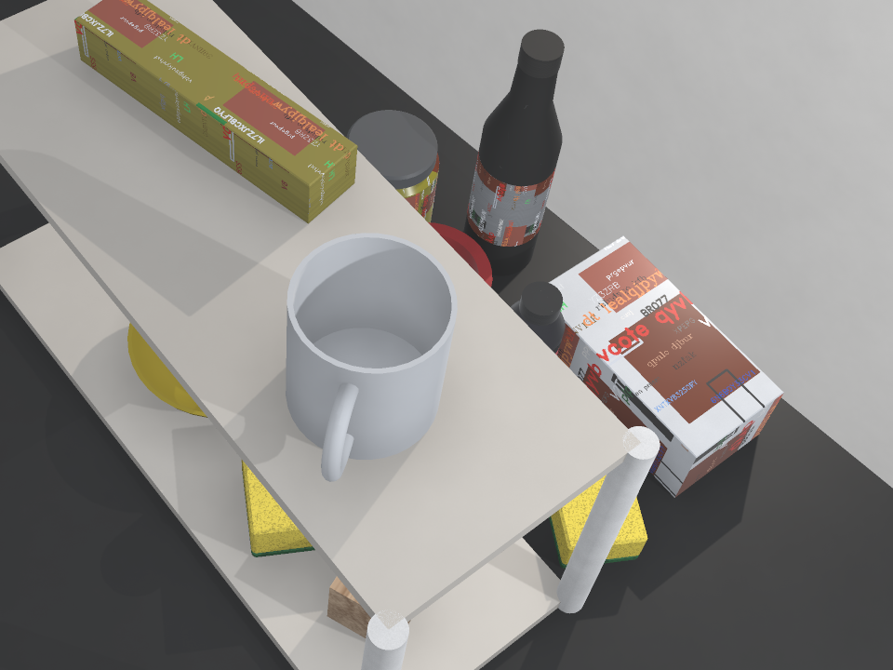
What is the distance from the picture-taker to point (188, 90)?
84.3 centimetres

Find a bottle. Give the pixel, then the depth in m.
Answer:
(518, 159), 1.006 m

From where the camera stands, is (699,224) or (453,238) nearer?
(453,238)

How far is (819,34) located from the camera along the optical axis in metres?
1.175

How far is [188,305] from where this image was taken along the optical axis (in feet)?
2.632

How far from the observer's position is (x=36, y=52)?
2.943 ft

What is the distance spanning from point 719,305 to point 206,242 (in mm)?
792

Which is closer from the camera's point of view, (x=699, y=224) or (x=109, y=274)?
(x=109, y=274)

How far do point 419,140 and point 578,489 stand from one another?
0.396 m

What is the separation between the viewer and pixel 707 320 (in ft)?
3.415

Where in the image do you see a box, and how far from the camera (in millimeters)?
(219, 104), 840 millimeters

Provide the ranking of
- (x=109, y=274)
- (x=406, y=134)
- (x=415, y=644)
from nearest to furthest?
(x=109, y=274) → (x=415, y=644) → (x=406, y=134)

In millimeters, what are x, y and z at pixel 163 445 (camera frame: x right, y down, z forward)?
(-205, 80, 996)

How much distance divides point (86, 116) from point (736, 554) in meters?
0.548

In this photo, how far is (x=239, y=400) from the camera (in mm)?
771

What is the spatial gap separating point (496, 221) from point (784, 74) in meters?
0.341

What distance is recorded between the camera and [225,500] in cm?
97.7

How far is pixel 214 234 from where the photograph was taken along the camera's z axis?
0.832 m

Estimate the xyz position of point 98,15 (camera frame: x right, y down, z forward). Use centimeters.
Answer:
(-22.0, -20.2, 87.0)
